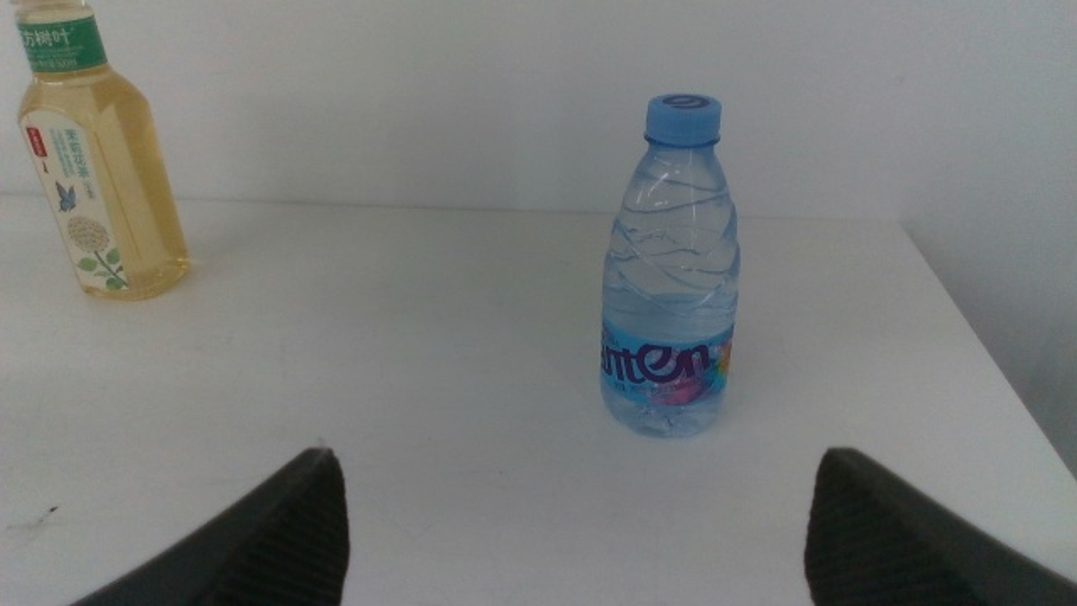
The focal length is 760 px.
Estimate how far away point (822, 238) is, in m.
0.597
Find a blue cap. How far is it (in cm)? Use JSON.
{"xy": [682, 115], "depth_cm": 31.3}
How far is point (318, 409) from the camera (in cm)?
40.6
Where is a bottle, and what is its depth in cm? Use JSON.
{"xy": [670, 271], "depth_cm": 34.1}
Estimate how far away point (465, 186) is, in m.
0.633
